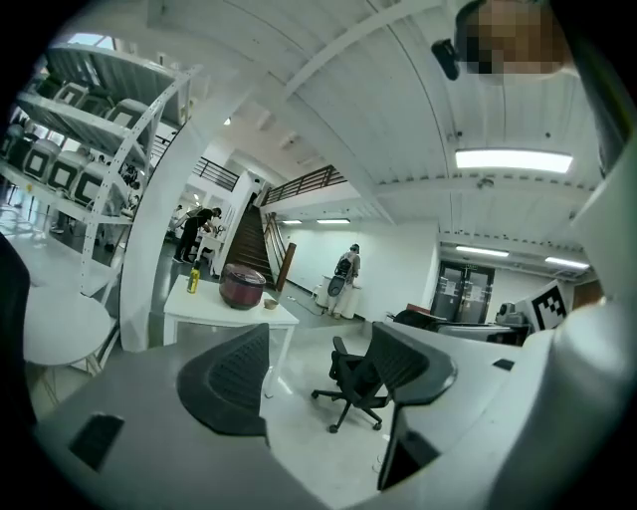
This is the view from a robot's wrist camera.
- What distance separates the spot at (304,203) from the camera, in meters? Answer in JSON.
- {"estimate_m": 4.032}
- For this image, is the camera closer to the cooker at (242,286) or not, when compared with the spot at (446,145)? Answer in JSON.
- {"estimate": true}
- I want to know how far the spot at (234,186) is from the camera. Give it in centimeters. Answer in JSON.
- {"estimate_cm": 609.0}
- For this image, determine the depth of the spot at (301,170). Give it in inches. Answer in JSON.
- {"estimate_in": 304.5}
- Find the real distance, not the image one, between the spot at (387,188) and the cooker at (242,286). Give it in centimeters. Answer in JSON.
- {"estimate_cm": 255.4}
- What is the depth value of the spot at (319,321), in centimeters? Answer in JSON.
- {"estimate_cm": 251.6}
